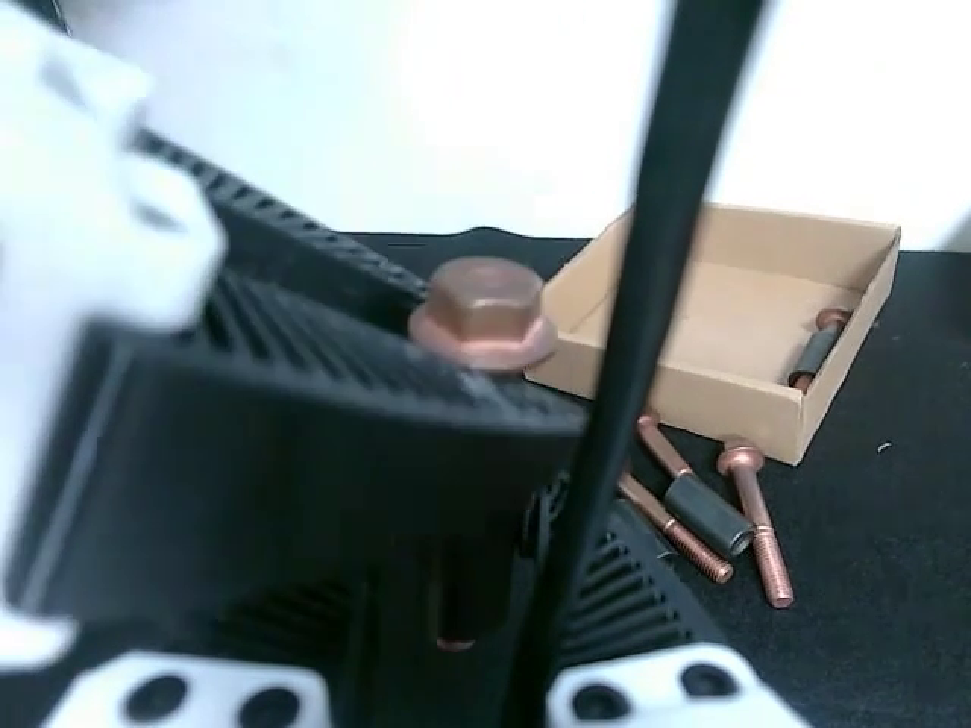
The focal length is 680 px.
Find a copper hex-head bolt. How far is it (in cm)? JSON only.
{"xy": [739, 461], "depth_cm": 28.8}
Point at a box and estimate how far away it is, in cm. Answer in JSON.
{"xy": [763, 272], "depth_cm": 40.2}
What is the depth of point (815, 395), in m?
0.28
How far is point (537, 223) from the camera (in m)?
0.50
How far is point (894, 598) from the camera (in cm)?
24.5
